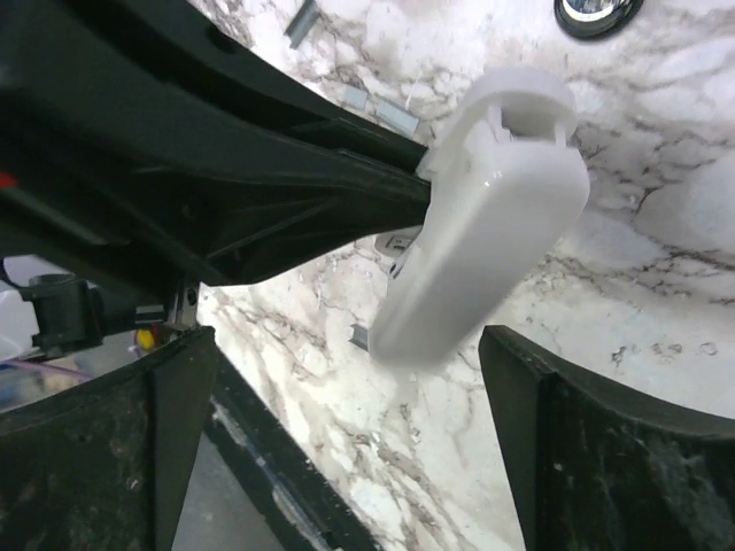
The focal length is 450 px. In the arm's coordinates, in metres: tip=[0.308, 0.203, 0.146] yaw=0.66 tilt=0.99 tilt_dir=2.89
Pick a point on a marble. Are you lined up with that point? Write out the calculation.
Marble: pixel (632, 297)
Where the gripper would land if lowered straight down: (518, 282)
Error right in the image ~ 0.055 m
Error up in the image ~ -0.001 m
Image right, in the arm's axes = (cos(yaw), sin(yaw)) = (cos(0.66), sin(0.66)) = (0.790, 0.613)
Image up, in the arm's axes = (-sin(yaw), cos(yaw)) = (-0.613, 0.790)
Move = error right * image right + error up * image up = 0.055 * (0.790, 0.613) + (-0.001) * (-0.613, 0.790) = (0.044, 0.033) m
New position = tip + move = (0.308, 0.203) + (0.044, 0.033) = (0.352, 0.236) m
Length of the move = sqrt(0.044**2 + 0.033**2) = 0.055 m
Lined up (within 0.02 m)? 0.055 >= 0.02, so no
